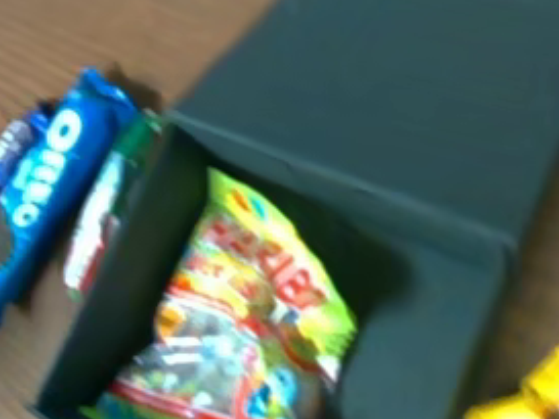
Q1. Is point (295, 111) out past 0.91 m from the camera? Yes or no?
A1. no

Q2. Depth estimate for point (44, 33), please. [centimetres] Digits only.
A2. 53.9

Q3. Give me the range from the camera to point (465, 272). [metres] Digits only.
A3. 0.378

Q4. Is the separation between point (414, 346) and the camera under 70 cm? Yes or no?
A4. yes

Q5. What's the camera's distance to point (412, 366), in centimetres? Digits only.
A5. 37.7

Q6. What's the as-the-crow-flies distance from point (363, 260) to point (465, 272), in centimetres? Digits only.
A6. 5.9

